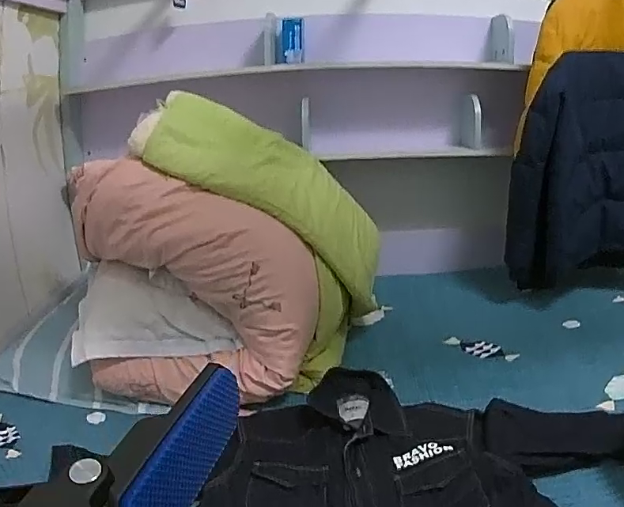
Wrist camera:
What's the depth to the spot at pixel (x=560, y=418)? About 71.2 centimetres from the camera.
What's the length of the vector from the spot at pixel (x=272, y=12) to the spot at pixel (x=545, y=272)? Around 102.3 centimetres.
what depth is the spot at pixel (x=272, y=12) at Estimated at 122.9 centimetres.
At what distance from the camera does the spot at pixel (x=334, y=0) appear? Around 121.6 centimetres.
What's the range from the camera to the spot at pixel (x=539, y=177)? Somewhere near 102.4 centimetres.
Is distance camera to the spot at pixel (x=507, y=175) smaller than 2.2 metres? yes
